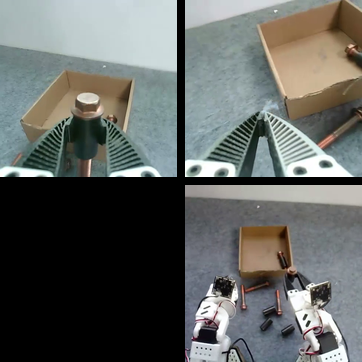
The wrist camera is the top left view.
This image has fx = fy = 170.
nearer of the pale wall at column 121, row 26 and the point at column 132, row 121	point at column 132, row 121
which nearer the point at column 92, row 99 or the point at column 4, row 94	point at column 92, row 99
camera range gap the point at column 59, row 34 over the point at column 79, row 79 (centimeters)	14.7
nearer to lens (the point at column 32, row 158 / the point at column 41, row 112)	point at column 32, row 158
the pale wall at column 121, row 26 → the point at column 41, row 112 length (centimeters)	29.8
